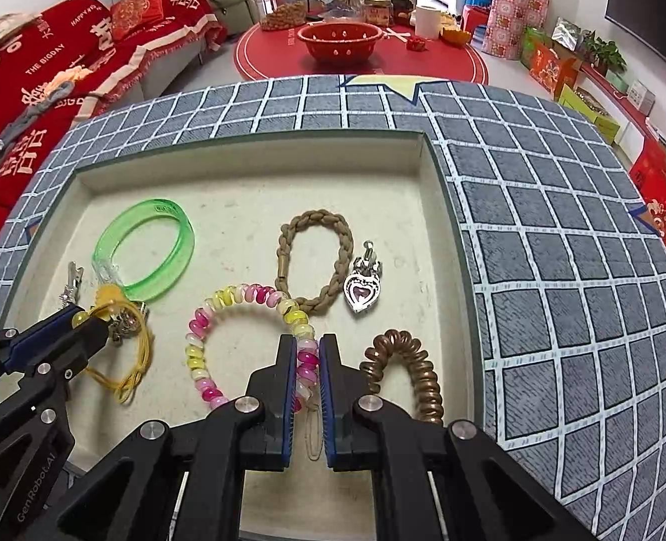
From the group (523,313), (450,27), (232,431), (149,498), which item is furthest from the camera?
(450,27)

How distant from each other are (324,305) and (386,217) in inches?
2.75

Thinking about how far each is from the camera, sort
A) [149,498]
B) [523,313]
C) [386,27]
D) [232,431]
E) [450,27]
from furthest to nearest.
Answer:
[386,27]
[450,27]
[523,313]
[232,431]
[149,498]

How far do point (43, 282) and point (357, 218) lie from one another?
247mm

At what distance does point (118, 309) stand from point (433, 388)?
16.5 centimetres

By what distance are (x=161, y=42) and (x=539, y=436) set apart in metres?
1.766

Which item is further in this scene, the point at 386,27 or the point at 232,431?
the point at 386,27

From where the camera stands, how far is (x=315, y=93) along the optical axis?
0.273m

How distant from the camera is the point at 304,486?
0.111 m

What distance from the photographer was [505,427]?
120mm

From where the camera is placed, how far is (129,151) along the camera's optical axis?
246 millimetres

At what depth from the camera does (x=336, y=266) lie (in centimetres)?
16.0

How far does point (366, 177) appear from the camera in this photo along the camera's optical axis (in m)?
0.198

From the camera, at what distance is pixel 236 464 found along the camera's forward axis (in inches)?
2.23

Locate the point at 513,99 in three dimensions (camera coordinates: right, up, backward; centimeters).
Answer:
(21.1, 19.1, -26.5)

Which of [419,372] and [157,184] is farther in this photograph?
[157,184]

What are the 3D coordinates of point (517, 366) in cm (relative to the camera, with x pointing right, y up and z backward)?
(9.8, -5.0, -13.5)

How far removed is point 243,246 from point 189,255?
34mm

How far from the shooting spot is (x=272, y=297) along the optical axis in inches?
5.58

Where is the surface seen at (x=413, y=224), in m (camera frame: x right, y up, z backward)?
(0.049, 0.028, -0.180)

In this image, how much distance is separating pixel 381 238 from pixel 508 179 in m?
0.123

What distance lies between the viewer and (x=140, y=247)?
0.585 feet

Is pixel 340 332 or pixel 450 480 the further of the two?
pixel 340 332
